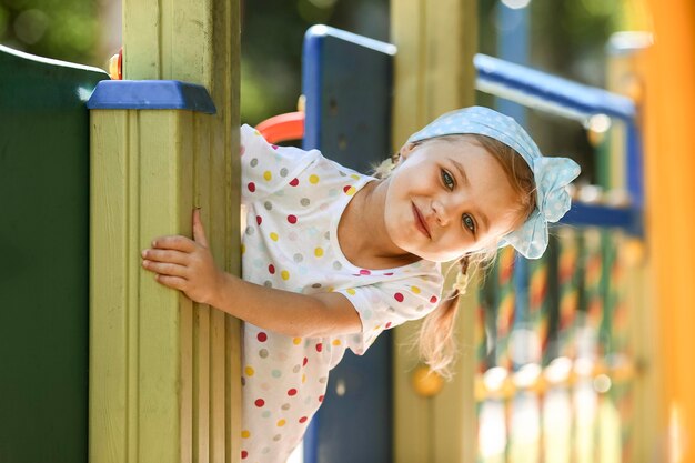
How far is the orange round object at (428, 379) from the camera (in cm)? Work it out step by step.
Edges: (426, 365), (426, 397)
True size: about 4.5 cm
Size in the image = 397 - 365 = 32 px
Focal length: about 1860 px
Distance from the camera = focal length * true size / size in the image = 1860 * 4.5 / 32 = 261.6 cm
